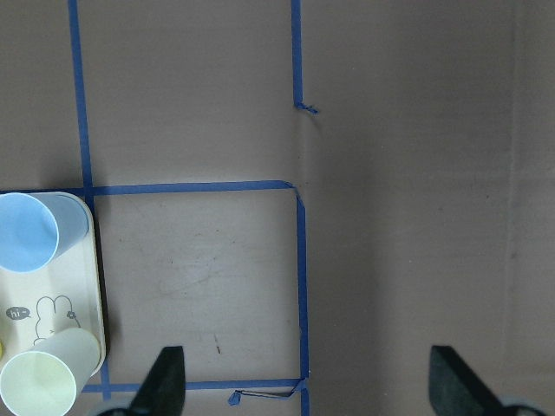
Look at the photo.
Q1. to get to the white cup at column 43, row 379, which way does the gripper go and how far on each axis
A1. 27.7cm to the left, 16.3cm down, 26.7cm forward.

